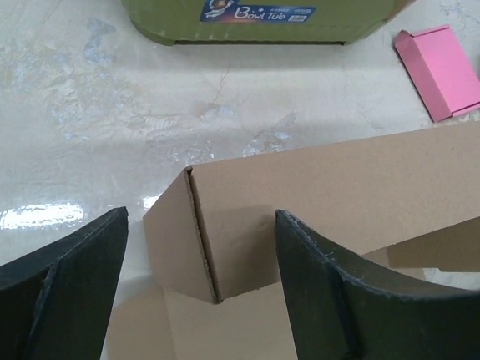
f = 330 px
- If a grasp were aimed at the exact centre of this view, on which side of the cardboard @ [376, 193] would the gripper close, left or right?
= left
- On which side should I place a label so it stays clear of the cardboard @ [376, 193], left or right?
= left
